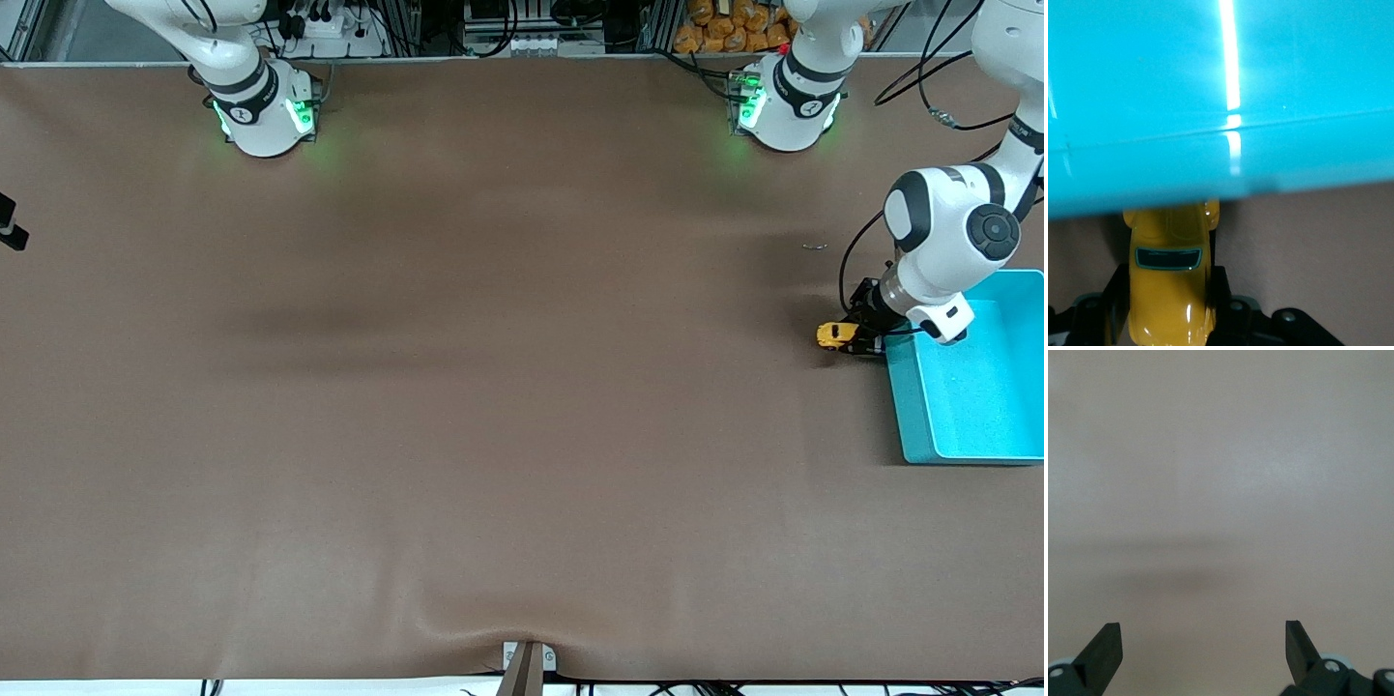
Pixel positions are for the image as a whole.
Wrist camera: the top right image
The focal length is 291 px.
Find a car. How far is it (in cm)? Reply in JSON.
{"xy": [1169, 291], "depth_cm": 12.3}
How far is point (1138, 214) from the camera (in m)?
0.14
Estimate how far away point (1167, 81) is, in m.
0.15
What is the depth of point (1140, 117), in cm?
15.4
